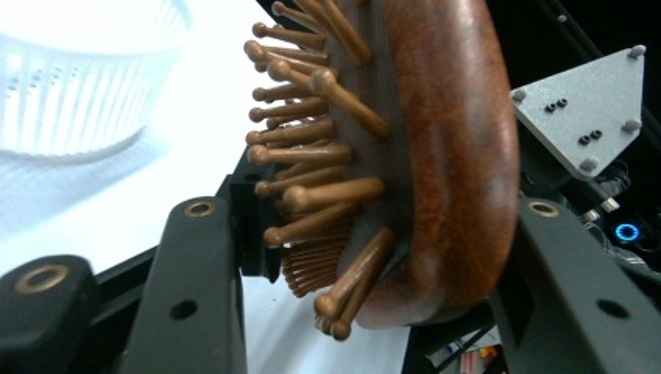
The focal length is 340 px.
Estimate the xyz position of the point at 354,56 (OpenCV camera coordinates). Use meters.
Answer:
(0.006, -0.032, 0.082)

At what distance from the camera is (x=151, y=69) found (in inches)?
7.78

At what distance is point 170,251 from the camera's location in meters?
0.069

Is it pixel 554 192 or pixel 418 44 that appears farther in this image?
pixel 554 192

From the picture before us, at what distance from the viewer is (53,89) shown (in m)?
0.166

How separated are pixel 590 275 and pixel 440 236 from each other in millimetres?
30

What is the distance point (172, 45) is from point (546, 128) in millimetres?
211

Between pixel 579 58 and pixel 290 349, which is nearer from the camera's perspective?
pixel 290 349

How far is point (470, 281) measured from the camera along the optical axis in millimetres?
63

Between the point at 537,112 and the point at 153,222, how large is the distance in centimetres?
24.1

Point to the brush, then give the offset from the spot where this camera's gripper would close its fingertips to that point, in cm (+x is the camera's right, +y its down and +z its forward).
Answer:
(443, 141), offset (1.4, -0.3, -5.1)

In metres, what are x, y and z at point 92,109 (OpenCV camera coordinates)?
(-0.135, -0.044, 0.191)

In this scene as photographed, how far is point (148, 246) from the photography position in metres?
0.218

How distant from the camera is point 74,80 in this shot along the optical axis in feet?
0.544

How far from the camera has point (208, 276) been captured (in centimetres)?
6.3

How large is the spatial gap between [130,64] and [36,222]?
4.02 inches

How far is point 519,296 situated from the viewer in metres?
0.075

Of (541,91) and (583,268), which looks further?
(541,91)
